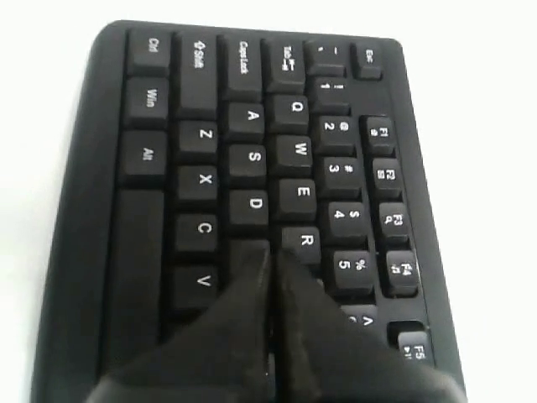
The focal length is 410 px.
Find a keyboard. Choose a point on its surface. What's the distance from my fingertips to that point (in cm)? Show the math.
Where the fingertips would meet: pixel (273, 300), depth: about 12.0 cm
Keyboard: pixel (224, 140), depth: about 16.4 cm
Forward = object depth - fingertip depth = 16.4 - 12.0 = 4.4 cm
Right of the fingertips: about -1.9 cm
Down from the fingertips: about -5.1 cm
Total distance = sqrt(forward^2 + right^2 + down^2) = sqrt(4.4^2 + (-1.9)^2 + (-5.1)^2) = 7.0 cm
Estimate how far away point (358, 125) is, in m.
0.18
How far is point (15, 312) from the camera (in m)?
0.14
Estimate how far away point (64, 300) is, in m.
0.14
